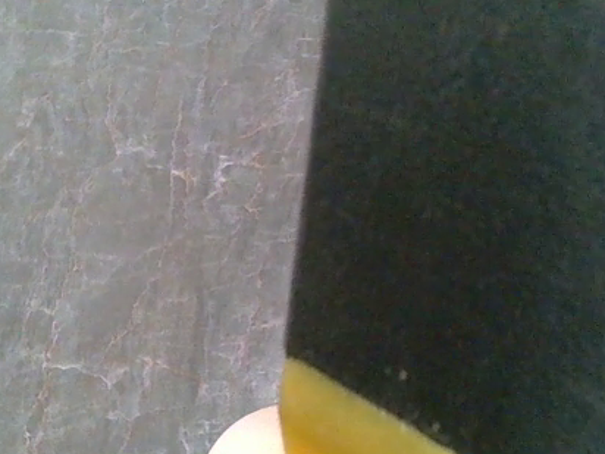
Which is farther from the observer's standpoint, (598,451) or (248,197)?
(248,197)

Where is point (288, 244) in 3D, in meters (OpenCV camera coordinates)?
(-0.008, 0.011, 0.350)

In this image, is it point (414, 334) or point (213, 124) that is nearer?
point (414, 334)

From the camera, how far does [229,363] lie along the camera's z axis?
320 mm

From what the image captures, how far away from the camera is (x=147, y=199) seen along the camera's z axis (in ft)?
1.241

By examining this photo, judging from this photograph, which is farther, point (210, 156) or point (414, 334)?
point (210, 156)

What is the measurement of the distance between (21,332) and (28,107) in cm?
16.9

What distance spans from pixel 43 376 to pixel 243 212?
15.0 centimetres

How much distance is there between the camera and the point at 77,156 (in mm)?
402

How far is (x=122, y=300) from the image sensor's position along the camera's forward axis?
348mm

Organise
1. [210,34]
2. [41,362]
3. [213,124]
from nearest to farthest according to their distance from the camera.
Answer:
[41,362] → [213,124] → [210,34]

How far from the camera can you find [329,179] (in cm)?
4.0

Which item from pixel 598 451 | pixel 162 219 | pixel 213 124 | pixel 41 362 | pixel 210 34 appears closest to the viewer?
pixel 598 451

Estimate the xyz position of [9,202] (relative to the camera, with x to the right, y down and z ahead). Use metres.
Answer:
(-0.192, -0.016, 0.393)

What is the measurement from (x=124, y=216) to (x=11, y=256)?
7.5 cm

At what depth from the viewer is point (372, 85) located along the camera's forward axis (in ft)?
0.125

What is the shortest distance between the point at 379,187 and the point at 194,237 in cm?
32.9

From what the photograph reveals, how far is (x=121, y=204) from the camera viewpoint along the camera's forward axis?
14.91 inches

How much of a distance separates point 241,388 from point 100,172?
0.178 meters

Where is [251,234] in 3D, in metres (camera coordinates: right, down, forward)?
(-0.030, 0.005, 0.355)

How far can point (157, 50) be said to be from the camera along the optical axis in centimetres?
43.5

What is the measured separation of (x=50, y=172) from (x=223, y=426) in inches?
8.34

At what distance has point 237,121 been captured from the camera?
39.6 cm
